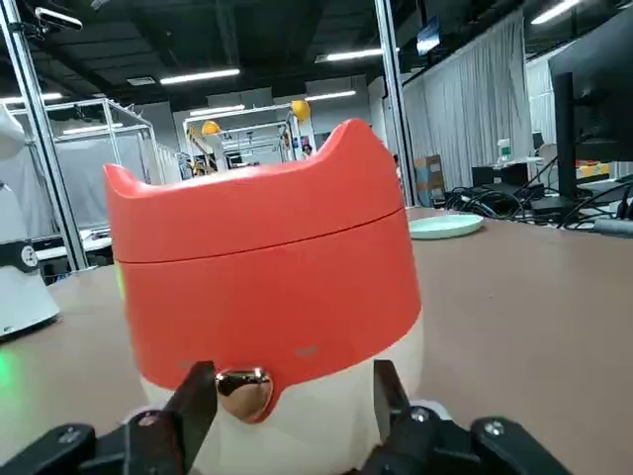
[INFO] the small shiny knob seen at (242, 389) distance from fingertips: 1 in.
